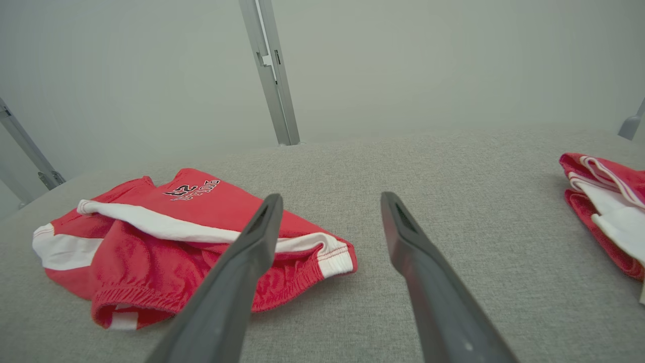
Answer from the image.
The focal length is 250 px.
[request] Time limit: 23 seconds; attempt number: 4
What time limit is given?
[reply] The time limit is 23 seconds.
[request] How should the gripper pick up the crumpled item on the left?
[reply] Pinch an edge and lift gently
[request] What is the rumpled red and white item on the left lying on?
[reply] A plain grey surface
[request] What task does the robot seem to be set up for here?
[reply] Probably folding clothes
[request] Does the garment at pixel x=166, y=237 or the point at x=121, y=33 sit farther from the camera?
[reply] The point at x=121, y=33
